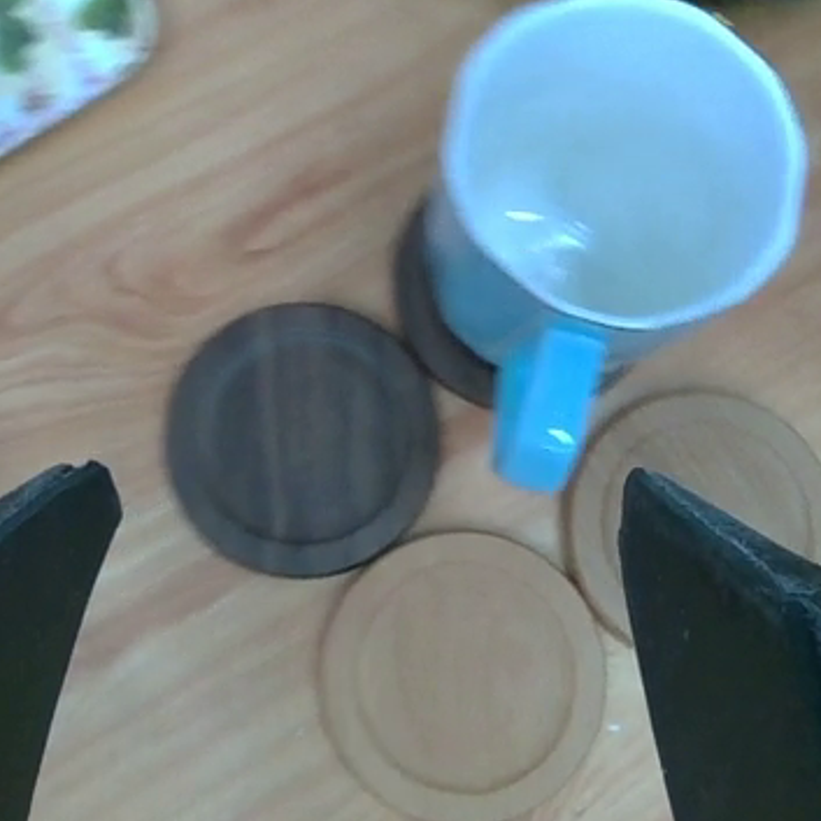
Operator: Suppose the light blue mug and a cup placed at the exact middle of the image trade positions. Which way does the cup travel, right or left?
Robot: Right
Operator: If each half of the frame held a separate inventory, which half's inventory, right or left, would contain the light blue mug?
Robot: Right
